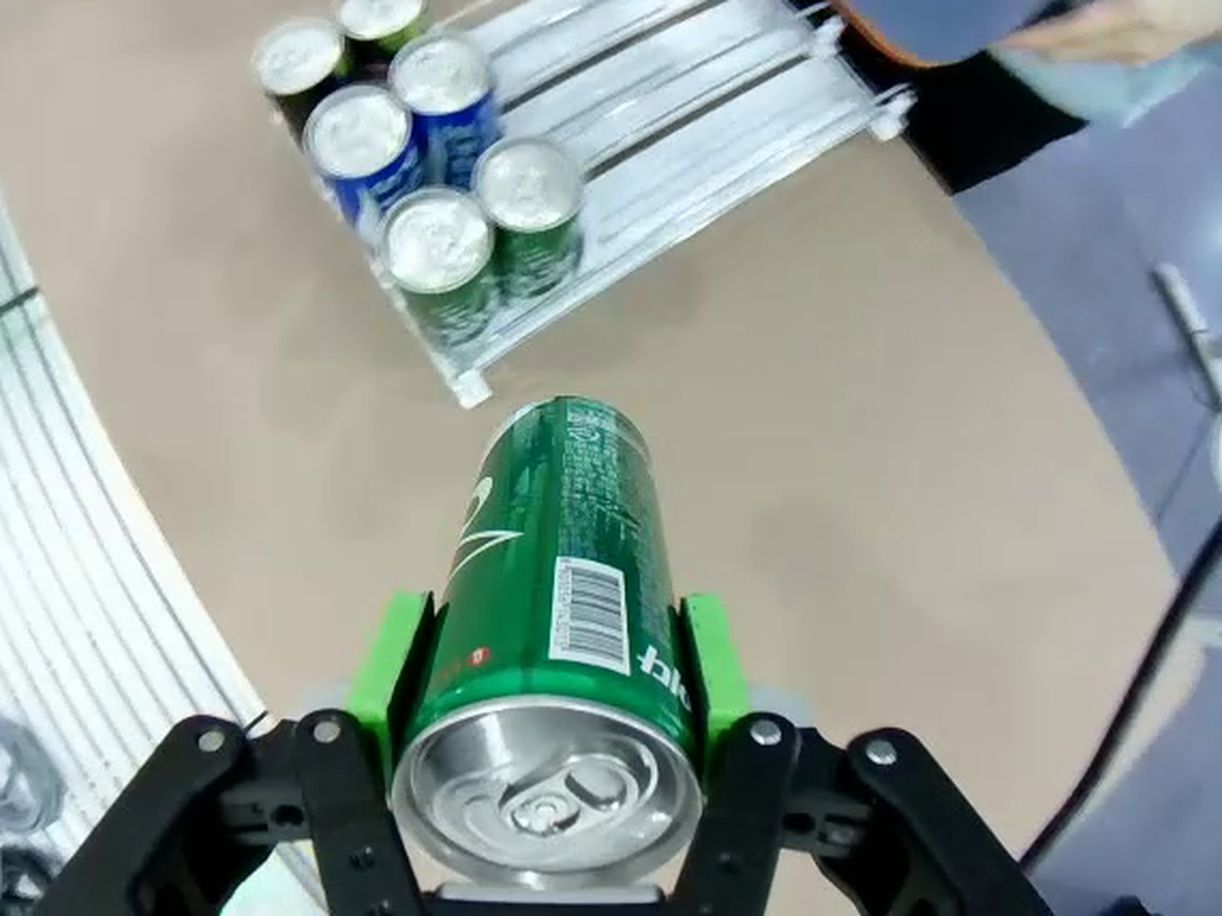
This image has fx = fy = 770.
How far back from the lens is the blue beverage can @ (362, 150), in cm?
I'd say 35.1 cm.
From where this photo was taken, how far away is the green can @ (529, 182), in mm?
351 mm or so.
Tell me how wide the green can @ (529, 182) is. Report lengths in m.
The green can @ (529, 182): about 0.041 m.
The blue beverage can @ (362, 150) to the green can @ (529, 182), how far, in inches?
roughly 3.3 in
